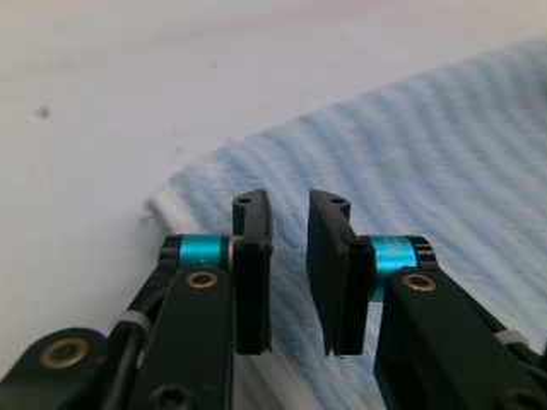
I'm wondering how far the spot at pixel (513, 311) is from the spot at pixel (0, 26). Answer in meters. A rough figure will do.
0.25
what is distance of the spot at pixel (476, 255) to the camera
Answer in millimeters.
140
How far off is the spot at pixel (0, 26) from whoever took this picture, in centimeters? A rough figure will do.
17
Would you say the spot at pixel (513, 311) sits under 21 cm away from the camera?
Yes
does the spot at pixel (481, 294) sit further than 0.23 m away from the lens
No
